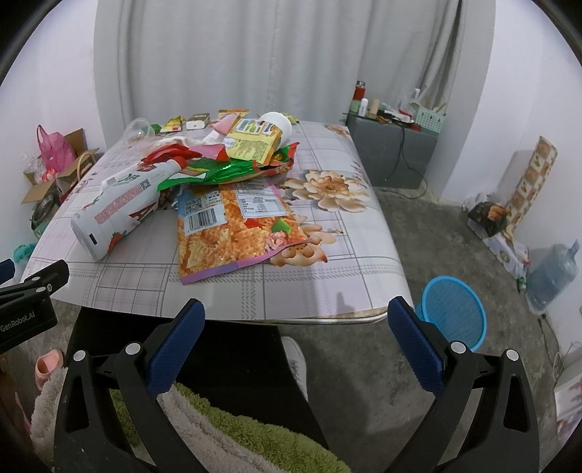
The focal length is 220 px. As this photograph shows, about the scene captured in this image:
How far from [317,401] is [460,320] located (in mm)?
496

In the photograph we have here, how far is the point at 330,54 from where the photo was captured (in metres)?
0.821

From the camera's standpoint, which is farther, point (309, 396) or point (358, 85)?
point (358, 85)

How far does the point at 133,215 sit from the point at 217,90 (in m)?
1.072

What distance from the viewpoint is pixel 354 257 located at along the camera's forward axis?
239mm

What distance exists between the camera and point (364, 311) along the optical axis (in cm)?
19.4

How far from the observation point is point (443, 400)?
0.132 ft

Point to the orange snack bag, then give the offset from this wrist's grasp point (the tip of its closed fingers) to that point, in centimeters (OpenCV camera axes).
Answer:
(233, 233), offset (-6.6, -4.5, 9.5)

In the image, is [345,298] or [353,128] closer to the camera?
[345,298]

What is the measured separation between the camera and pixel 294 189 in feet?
1.050

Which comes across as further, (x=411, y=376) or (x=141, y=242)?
(x=411, y=376)

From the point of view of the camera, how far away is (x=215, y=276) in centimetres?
20.9

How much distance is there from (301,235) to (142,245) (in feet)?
0.697

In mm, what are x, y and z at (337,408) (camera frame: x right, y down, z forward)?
(116, 475, 500)

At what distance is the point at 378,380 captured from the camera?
55.7 centimetres

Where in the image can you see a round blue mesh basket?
(455, 313)

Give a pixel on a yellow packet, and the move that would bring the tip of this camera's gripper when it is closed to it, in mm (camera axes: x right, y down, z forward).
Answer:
[251,142], offset (-73, -195, 198)

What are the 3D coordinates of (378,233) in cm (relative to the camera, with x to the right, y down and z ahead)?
(10.4, -1.1, 27.0)

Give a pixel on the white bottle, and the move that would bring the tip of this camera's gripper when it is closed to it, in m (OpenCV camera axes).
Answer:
(120, 211), offset (-0.206, -0.072, 0.071)

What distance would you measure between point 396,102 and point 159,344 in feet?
5.178

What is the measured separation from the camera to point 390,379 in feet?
1.827
